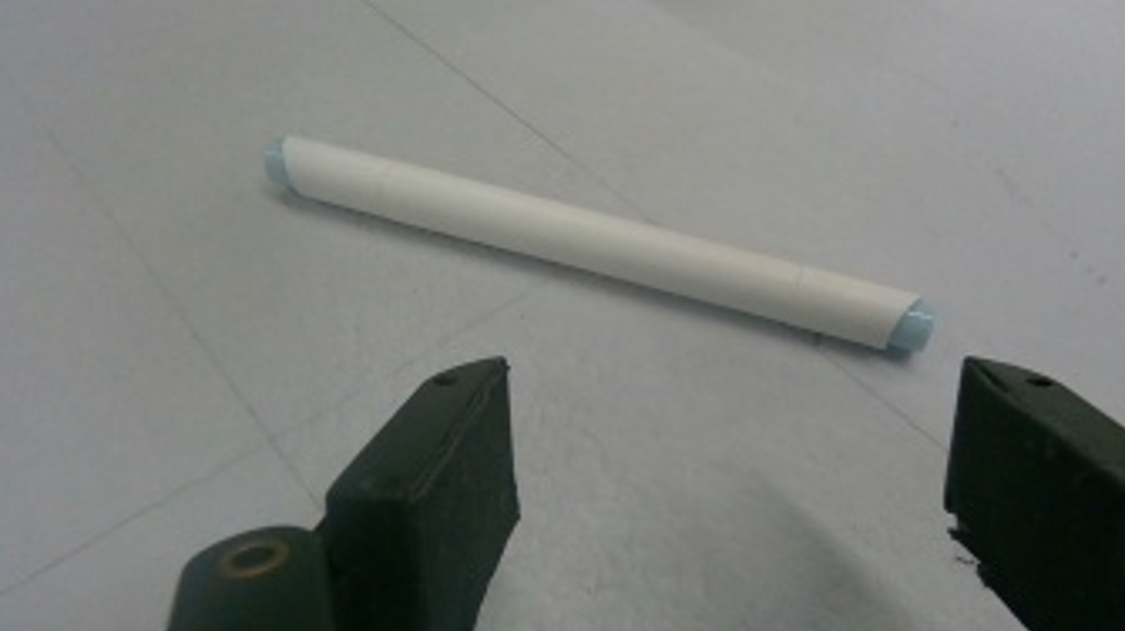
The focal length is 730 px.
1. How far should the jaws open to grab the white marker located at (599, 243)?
That'd be about 0.5 inches.
